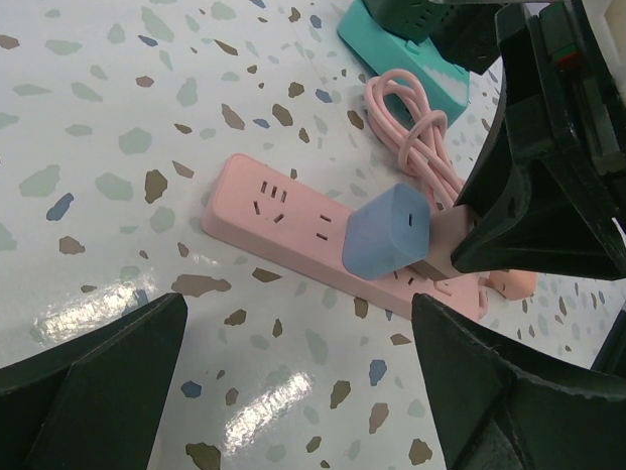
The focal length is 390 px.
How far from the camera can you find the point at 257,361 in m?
0.211

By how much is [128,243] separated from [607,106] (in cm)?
20.0

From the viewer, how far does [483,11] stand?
1.066ft

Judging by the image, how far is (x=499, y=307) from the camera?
0.337m

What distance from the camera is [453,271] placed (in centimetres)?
23.0

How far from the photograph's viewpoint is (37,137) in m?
0.192

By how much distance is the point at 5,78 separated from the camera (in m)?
0.194

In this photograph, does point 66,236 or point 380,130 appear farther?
point 380,130

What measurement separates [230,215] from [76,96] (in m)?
0.106

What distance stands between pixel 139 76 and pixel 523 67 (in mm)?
204

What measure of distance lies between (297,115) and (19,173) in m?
0.176

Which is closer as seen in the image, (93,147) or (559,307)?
(93,147)

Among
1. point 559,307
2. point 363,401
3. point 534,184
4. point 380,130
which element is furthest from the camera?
point 559,307

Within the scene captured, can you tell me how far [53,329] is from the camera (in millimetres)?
169

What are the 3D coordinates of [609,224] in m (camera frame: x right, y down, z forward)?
(0.112, -0.004, 0.144)

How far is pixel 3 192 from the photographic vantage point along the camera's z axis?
0.580 feet

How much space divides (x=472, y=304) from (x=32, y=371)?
264 mm

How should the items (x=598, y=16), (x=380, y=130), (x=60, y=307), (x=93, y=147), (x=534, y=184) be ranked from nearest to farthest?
(x=598, y=16) → (x=534, y=184) → (x=60, y=307) → (x=93, y=147) → (x=380, y=130)

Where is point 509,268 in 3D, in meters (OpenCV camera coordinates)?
(0.102, 0.018, 0.201)

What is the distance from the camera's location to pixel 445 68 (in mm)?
347

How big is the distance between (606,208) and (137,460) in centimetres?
16.4

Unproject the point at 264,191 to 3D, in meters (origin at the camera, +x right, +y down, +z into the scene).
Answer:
(-0.026, -0.024, 0.217)

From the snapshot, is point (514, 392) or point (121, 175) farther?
point (121, 175)
